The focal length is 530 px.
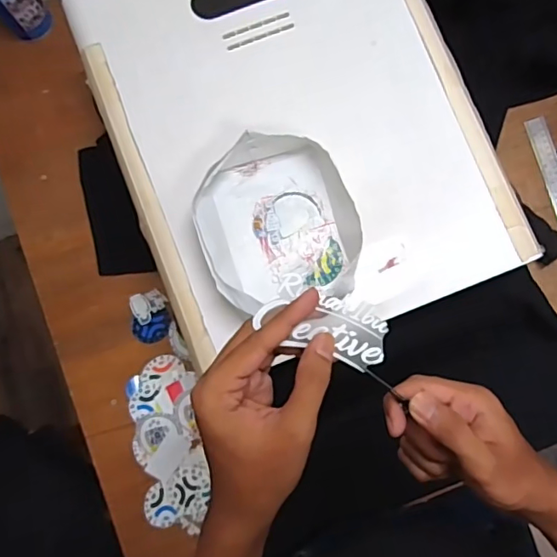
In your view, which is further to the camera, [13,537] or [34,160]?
[13,537]

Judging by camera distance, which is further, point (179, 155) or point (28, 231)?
point (28, 231)

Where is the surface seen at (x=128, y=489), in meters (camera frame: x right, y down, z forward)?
(-0.194, 0.278, 0.704)

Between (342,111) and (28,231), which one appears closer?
(342,111)

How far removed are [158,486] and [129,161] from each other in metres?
0.41

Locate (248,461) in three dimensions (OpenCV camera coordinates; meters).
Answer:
(-0.017, 0.111, 0.317)

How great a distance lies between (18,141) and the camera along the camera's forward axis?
0.82m

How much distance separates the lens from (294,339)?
344 mm

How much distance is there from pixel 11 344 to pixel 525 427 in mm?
1457

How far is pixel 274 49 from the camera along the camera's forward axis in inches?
24.56

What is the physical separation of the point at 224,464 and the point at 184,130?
41.3 centimetres

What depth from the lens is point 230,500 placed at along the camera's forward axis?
325 millimetres

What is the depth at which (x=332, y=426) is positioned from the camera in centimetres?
72.8

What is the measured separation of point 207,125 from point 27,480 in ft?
2.32

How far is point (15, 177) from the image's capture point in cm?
80.4

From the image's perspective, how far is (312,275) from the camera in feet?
1.86

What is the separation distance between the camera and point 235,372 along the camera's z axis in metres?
0.32

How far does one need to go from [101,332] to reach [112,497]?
21.7 centimetres

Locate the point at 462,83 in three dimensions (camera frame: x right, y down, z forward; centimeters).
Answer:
(21.5, -22.6, 60.2)

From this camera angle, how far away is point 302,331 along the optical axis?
34.4 cm

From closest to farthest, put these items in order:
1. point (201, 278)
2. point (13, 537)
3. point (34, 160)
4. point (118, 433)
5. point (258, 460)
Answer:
1. point (258, 460)
2. point (201, 278)
3. point (118, 433)
4. point (34, 160)
5. point (13, 537)

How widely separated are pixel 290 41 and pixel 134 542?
652 millimetres

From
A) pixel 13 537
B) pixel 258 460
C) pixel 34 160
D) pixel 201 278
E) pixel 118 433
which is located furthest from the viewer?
pixel 13 537
